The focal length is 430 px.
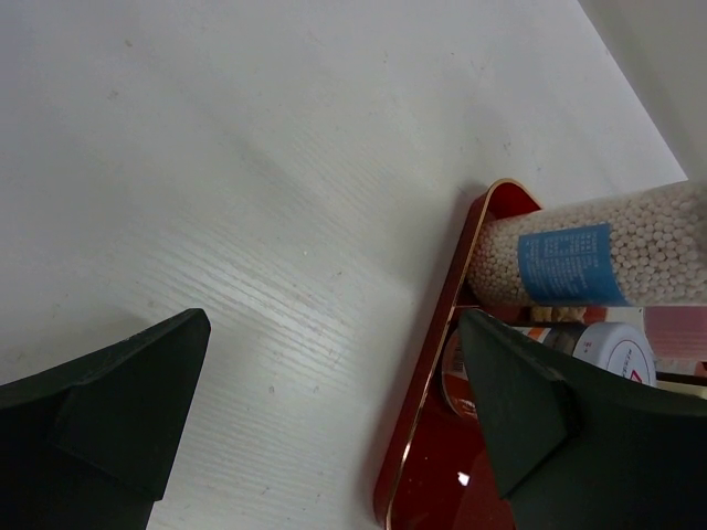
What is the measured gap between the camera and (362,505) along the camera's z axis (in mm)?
228

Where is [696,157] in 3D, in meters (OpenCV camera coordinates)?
(0.446, -0.145, 0.541)

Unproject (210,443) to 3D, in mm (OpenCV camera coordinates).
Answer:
(-59, 75, 188)

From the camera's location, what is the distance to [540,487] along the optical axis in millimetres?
85

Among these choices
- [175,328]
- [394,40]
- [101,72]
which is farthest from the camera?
[394,40]

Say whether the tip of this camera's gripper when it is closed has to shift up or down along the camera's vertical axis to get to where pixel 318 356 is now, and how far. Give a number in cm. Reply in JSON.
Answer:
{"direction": "down", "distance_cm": 2.7}

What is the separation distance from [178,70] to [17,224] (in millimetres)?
94

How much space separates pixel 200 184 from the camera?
7.65 inches

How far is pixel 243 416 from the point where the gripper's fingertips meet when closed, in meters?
0.080

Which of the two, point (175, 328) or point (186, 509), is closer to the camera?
point (175, 328)

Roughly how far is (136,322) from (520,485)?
150mm

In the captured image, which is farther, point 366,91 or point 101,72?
point 366,91

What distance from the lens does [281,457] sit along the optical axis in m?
0.205

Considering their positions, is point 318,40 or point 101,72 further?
point 318,40

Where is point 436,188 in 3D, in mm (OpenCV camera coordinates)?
(60, -54, 280)

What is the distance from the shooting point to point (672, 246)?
0.613 feet

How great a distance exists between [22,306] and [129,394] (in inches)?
3.40

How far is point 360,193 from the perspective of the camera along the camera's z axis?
24.4 cm

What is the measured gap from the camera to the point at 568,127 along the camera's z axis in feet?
1.248

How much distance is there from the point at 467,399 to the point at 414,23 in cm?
24.1

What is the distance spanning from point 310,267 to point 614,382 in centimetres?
16.0

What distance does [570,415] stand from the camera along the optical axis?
7.2 centimetres

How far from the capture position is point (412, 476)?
9.69 inches

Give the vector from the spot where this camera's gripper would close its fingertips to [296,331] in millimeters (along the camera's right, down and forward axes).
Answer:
(-19, 14, 66)

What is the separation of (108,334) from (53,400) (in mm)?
101

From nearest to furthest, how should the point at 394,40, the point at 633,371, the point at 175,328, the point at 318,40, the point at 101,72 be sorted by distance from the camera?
the point at 175,328
the point at 101,72
the point at 633,371
the point at 318,40
the point at 394,40

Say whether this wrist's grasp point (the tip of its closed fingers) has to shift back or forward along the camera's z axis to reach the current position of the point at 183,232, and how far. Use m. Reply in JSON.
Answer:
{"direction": "forward", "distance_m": 0.039}
